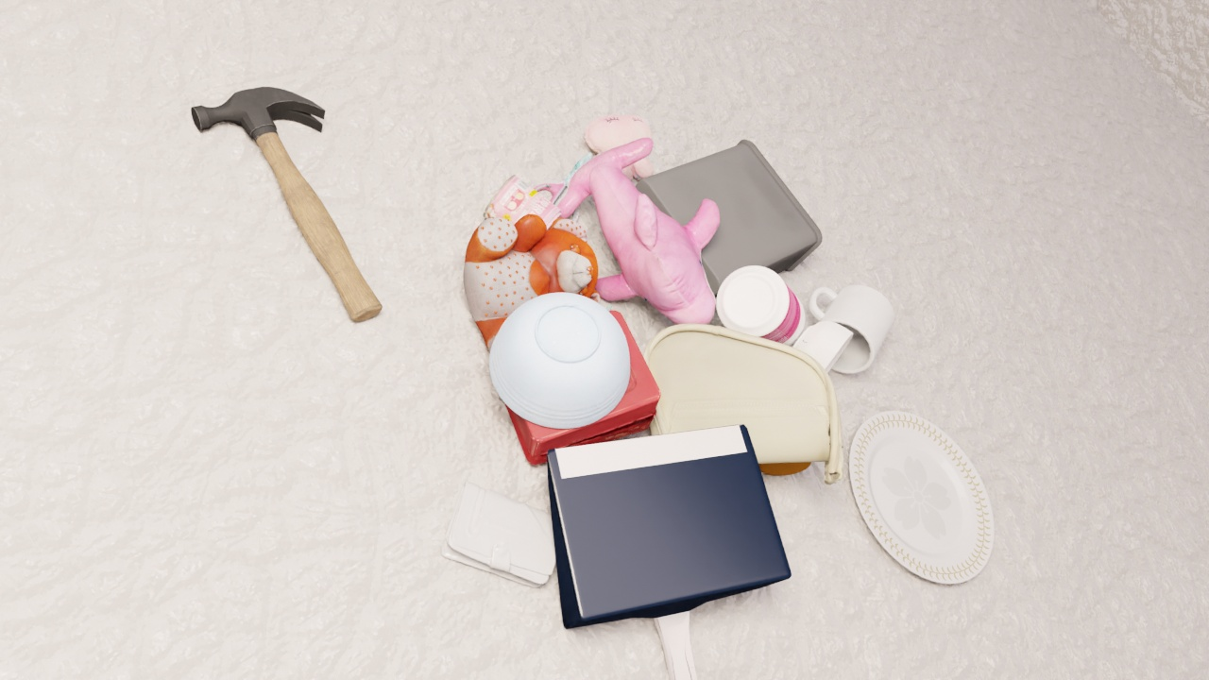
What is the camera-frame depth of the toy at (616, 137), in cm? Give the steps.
Opposite edges: (584, 136), (651, 136)
Actual span parallel to the image plane ≈ 9.6 cm
Apparent span = 651 - 584 = 67 px
Focal length ≈ 870 px
Distance = focal length × actual span / apparent span = 870 × 9.6 / 67 = 124.7 cm
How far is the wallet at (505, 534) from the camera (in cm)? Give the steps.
Opposite edges: (450, 522), (555, 558)
Actual span parallel to the image plane ≈ 11.3 cm
Apparent span = √((555 - 450)² + (558 - 522)²) = 111 px
Distance = focal length × actual span / apparent span = 870 × 11.3 / 111 = 88.6 cm
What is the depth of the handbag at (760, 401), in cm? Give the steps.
Opposite edges: (650, 372), (840, 426)
Actual span parallel to the image plane ≈ 23.5 cm
Apparent span = √((840 - 650)² + (426 - 372)²) = 198 px
Distance = focal length × actual span / apparent span = 870 × 23.5 / 198 = 103.3 cm
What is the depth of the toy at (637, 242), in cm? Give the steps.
Opposite edges: (649, 137), (650, 305)
Actual span parallel to the image plane ≈ 20.4 cm
Apparent span = √((650 - 649)² + (305 - 137)²) = 168 px
Distance = focal length × actual span / apparent span = 870 × 20.4 / 168 = 105.6 cm
